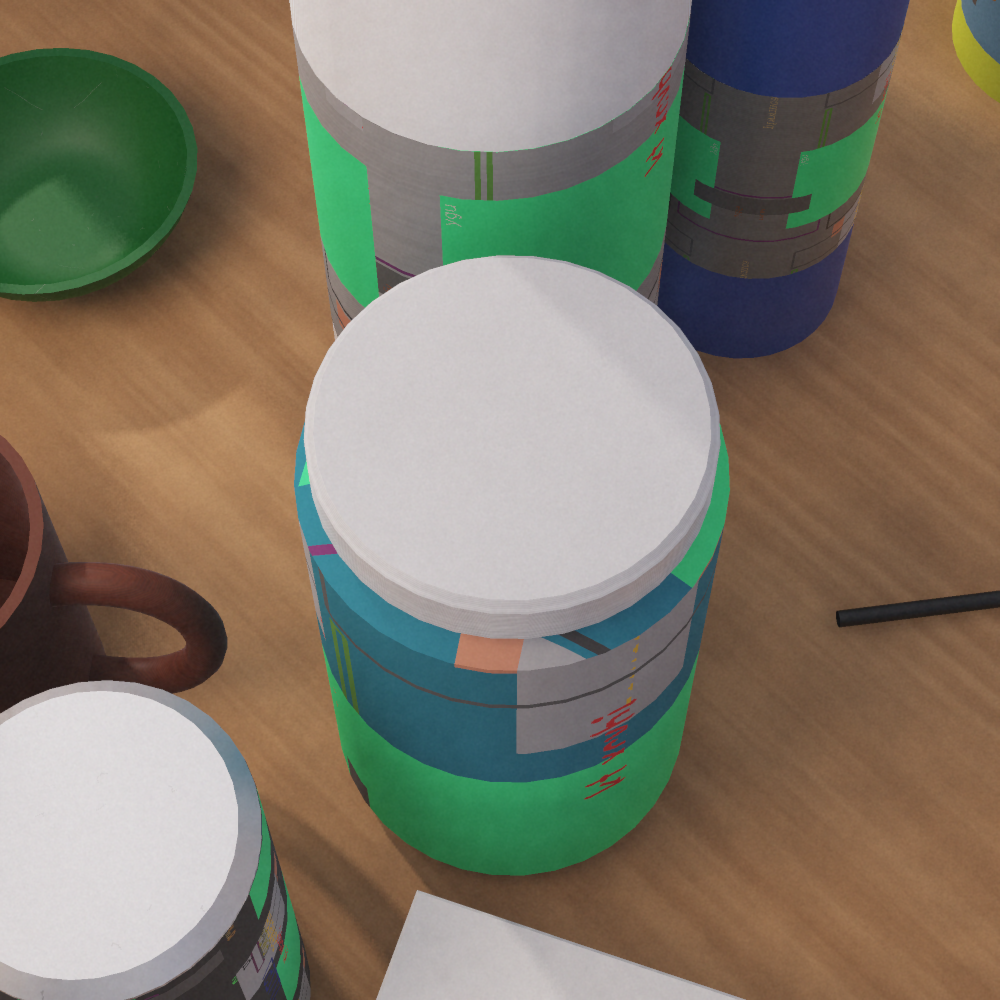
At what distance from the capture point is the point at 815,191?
524 millimetres

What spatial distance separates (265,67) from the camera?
2.102 feet

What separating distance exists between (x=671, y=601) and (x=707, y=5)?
0.150 metres

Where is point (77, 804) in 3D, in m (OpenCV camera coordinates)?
(-0.082, 0.059, 0.397)

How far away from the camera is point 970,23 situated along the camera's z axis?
24.65 inches

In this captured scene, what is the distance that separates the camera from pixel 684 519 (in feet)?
1.290

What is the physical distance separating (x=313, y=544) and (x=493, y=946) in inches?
4.12

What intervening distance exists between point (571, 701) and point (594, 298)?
8.2 cm

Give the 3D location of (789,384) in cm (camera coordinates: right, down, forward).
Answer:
(8.2, -3.3, 58.5)

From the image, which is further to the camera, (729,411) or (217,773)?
(729,411)

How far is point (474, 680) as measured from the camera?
15.96 inches

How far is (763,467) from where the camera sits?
1.877 ft

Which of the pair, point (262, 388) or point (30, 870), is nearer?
point (30, 870)

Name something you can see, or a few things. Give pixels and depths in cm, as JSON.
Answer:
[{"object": "jar", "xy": [511, 555], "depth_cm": 38.9}]

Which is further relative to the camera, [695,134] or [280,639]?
[280,639]

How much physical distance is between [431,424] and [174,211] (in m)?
0.205

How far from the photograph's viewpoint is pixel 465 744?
0.436 metres

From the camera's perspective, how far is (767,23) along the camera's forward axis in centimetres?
46.8
